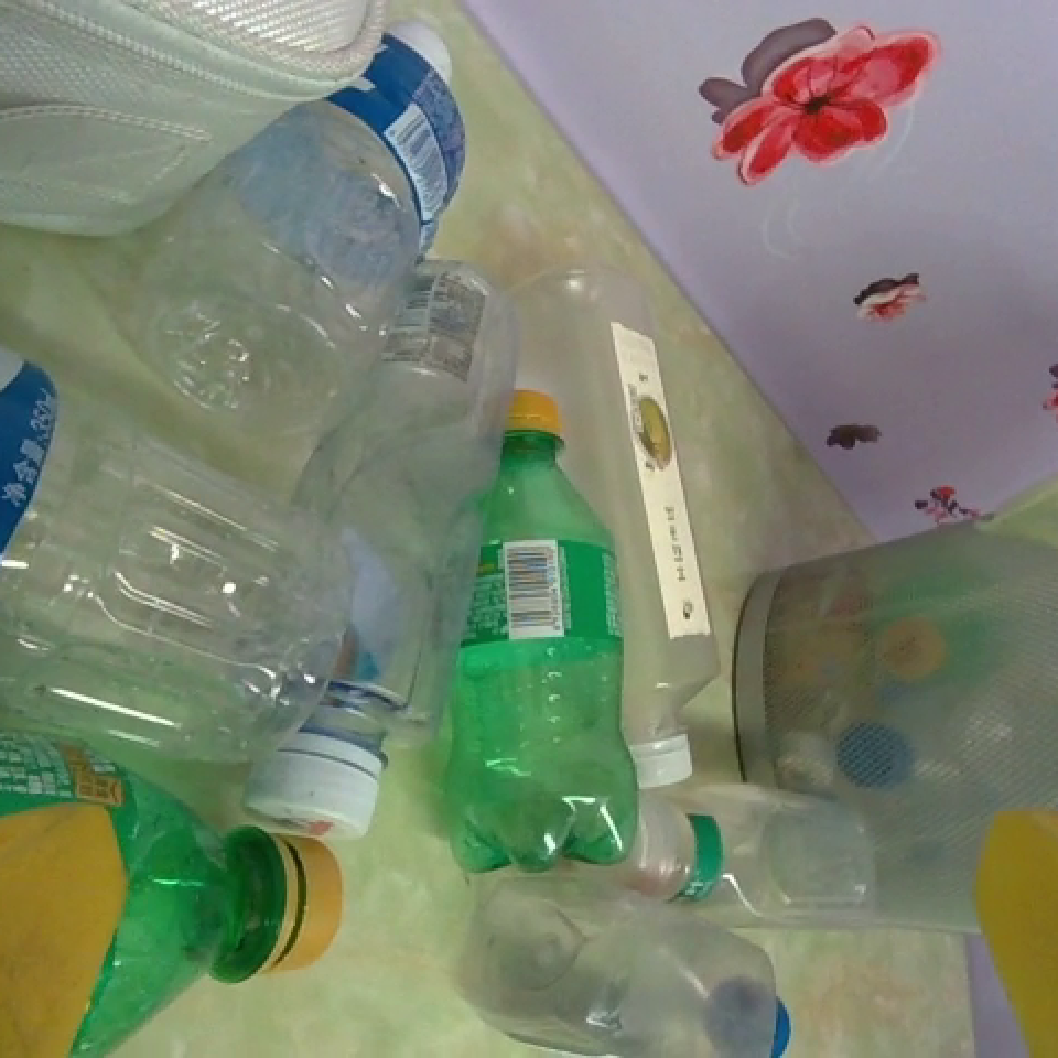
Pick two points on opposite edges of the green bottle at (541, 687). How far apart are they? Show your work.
True span ~ 16.0 cm
Edges: (541, 393), (541, 869)
Span in pixels = 869 - 393 = 476 px
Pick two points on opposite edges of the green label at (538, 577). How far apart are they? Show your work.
True span ~ 3.1 cm
Edges: (537, 540), (542, 639)
Span in pixels = sqrt((542 - 537)**2 + (639 - 540)**2) = 99 px
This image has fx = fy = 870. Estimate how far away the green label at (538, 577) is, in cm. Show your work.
Distance = focal length * true span / span in pixels = 870 * 3.1 / 99 = 27.2 cm
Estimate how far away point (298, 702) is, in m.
0.188
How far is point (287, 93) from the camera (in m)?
0.183
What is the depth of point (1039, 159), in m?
0.481
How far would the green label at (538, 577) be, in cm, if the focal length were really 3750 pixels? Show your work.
Distance = focal length * true span / span in pixels = 3750 * 3.1 / 99 = 117.4 cm
